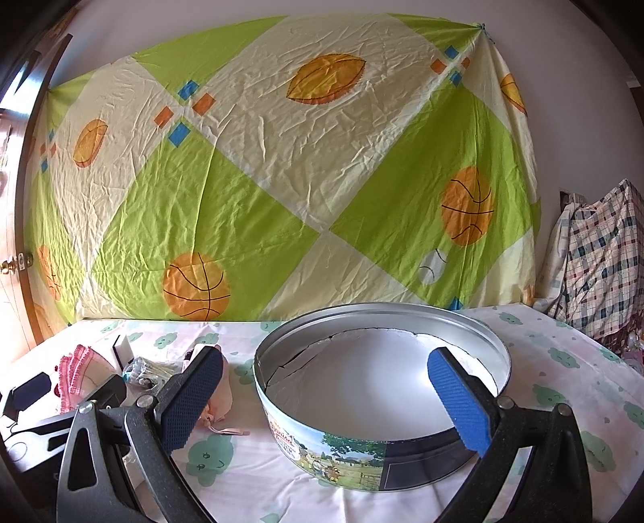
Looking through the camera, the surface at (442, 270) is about 17.8 inches away.
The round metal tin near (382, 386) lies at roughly 10.3 inches from the camera.
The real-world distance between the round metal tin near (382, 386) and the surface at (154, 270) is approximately 17.7 inches.
